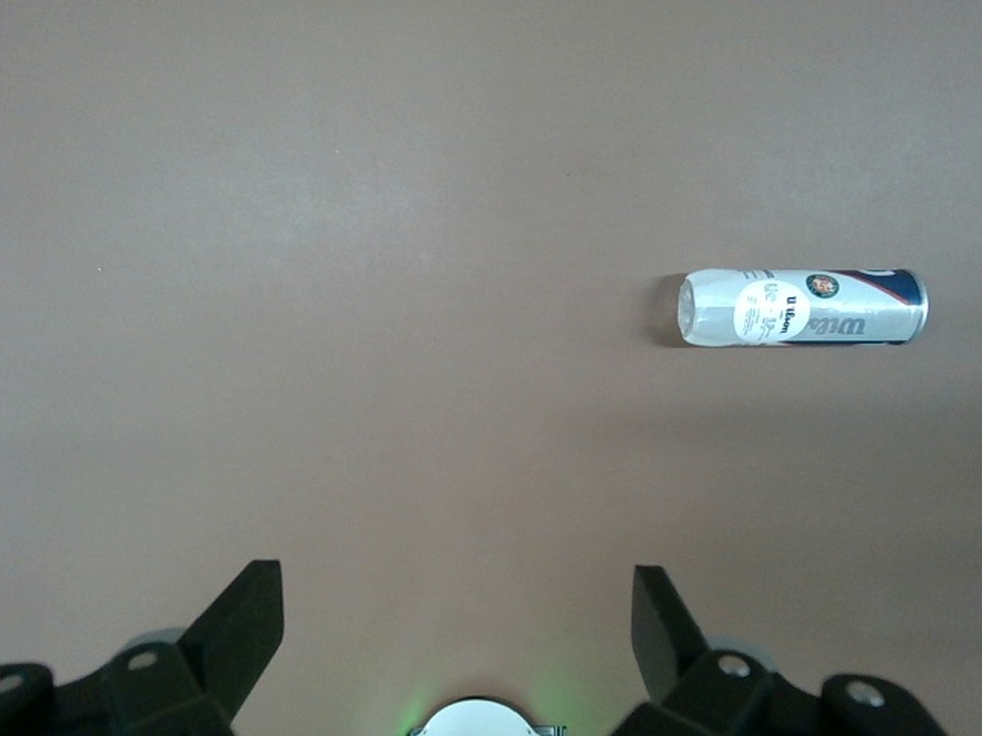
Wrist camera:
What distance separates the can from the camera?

21.6 in

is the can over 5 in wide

no

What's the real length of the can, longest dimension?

8.8 in

